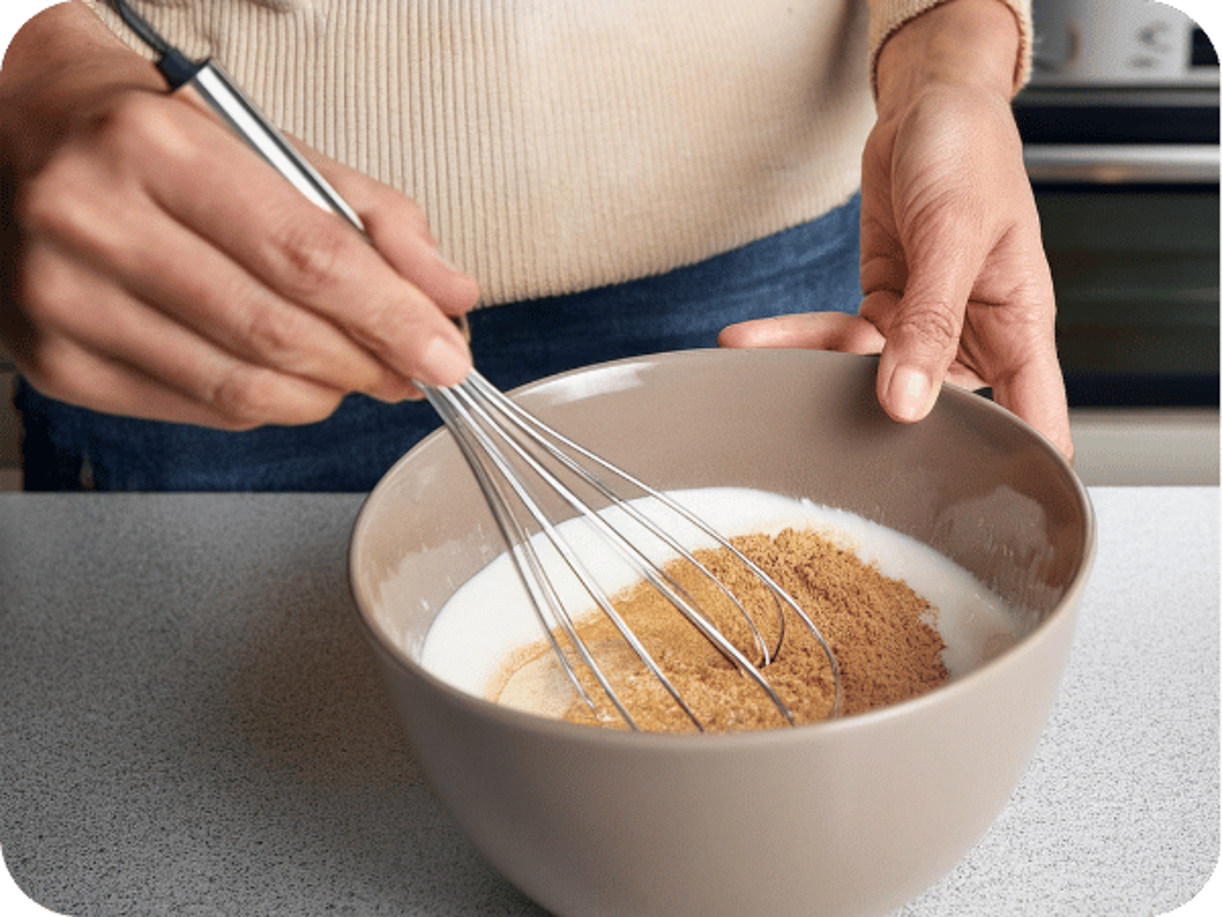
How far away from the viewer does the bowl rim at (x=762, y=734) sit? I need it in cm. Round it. 49 cm
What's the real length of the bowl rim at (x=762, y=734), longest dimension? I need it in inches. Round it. 8 in
